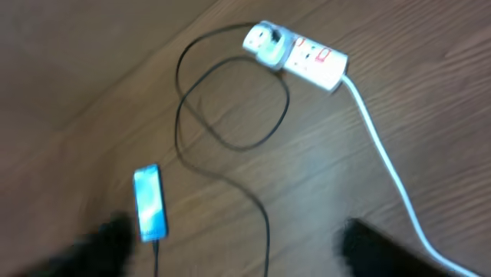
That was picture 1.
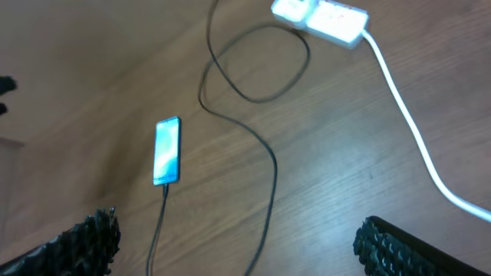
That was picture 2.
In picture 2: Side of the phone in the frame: left.
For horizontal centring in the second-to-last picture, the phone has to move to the right.
